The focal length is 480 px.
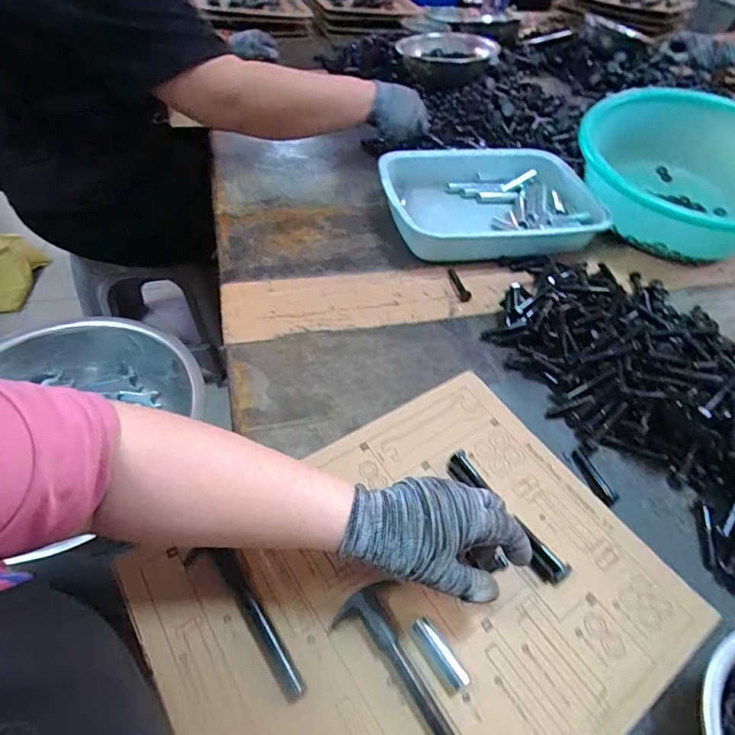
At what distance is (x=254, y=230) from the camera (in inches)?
28.06

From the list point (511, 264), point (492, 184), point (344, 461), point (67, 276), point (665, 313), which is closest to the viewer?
point (344, 461)

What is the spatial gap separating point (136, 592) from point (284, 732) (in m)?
0.146

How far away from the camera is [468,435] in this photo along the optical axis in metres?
0.479

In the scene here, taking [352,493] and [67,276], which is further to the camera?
[67,276]

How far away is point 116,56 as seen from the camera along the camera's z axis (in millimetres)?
793

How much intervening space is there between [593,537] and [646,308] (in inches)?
11.99

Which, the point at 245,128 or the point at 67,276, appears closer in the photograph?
the point at 245,128

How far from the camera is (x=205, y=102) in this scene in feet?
2.522

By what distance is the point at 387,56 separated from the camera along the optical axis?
1085mm

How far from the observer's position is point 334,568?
384 mm

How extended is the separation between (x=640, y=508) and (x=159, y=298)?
1.719m

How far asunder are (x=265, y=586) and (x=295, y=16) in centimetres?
145.8

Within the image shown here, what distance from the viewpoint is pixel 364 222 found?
748mm

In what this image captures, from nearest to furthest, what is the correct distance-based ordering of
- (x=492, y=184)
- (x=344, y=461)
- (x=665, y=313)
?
(x=344, y=461) < (x=665, y=313) < (x=492, y=184)

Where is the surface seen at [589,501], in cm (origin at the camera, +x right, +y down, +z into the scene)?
(20.8, 12.5, 44.7)

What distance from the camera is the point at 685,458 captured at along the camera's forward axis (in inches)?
18.63

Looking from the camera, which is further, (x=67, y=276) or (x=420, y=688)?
(x=67, y=276)

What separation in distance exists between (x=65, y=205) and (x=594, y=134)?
3.351 ft

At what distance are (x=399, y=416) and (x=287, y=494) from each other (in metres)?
0.194

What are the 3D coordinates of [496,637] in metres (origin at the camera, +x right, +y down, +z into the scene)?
(0.098, 0.204, 0.362)

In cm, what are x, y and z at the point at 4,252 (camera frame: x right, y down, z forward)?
(-141.8, -44.8, 186.8)

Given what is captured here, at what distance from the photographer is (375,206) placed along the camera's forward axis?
78.2 centimetres
